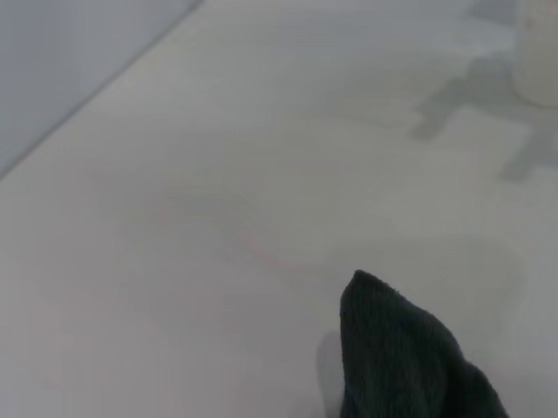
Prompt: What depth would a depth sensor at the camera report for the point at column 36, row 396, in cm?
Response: 27.1 cm

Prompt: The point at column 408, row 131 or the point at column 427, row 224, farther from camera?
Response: the point at column 408, row 131

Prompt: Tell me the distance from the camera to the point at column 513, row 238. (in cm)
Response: 30.2 cm

